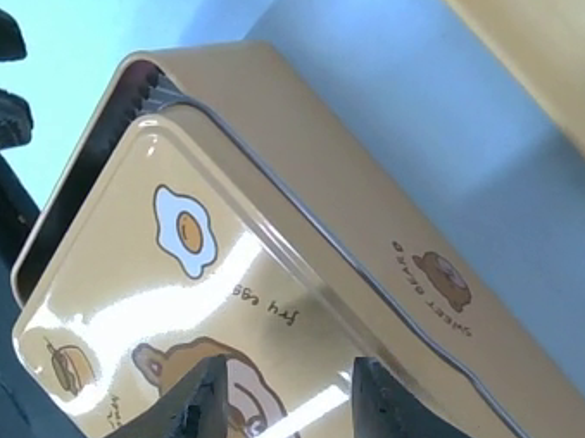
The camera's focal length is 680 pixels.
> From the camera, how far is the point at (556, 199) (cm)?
around 17.6 cm
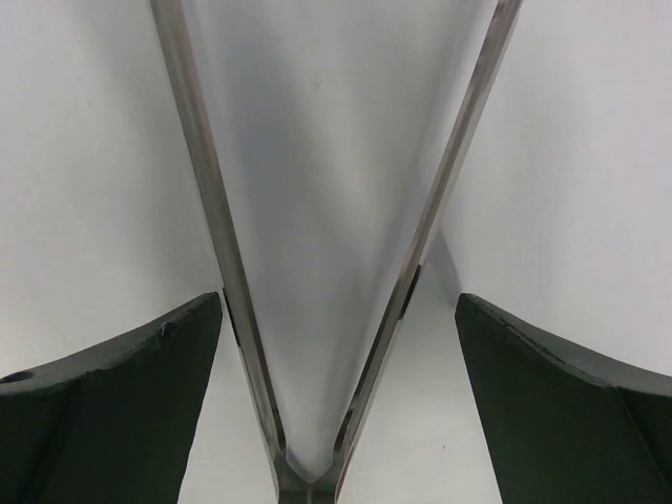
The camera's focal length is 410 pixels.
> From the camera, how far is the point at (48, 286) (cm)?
around 15.2 cm
